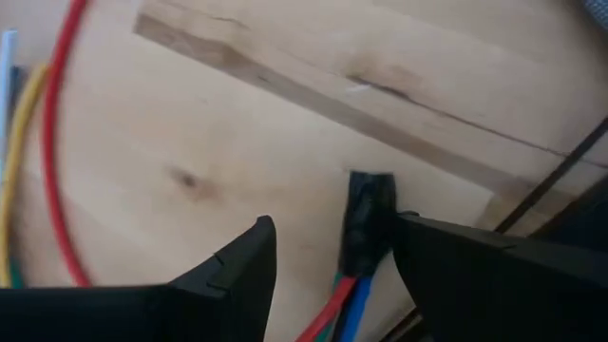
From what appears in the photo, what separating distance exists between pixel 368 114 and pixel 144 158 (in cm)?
10.6

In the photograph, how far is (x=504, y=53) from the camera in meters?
0.101

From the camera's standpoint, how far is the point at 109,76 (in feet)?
0.484

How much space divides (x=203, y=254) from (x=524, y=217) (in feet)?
0.422

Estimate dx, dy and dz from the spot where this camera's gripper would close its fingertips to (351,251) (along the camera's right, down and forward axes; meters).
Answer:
(0.007, 0.010, 0.002)

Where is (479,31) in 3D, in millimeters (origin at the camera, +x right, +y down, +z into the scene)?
(59, -48, 102)

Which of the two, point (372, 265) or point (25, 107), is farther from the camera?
point (25, 107)

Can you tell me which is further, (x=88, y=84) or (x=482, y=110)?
(x=88, y=84)

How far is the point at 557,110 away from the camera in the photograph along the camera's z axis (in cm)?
9.8

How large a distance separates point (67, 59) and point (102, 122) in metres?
0.038

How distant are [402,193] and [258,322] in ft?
0.217

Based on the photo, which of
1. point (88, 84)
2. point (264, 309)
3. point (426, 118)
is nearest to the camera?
point (264, 309)

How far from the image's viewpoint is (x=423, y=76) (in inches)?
4.26

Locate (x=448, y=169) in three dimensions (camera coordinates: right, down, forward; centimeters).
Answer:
(5.1, -0.1, 10.8)

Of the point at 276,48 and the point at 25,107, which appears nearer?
the point at 276,48

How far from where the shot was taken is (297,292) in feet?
0.415

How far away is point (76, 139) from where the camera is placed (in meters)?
0.156

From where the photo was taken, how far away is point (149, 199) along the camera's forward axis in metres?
0.147

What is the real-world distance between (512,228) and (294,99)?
9.2 cm

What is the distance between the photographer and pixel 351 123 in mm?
116

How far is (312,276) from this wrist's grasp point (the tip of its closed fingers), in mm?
30

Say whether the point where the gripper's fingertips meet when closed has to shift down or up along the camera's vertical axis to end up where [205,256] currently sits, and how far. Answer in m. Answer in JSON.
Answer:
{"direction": "down", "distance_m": 0.020}

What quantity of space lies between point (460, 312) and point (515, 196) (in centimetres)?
5.8

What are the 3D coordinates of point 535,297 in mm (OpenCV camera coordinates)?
(40, 22, 53)

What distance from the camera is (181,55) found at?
0.135 m

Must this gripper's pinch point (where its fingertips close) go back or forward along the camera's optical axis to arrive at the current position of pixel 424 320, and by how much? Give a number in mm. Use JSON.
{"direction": "back", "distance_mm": 29}

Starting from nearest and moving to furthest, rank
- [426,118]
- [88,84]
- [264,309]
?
1. [264,309]
2. [426,118]
3. [88,84]
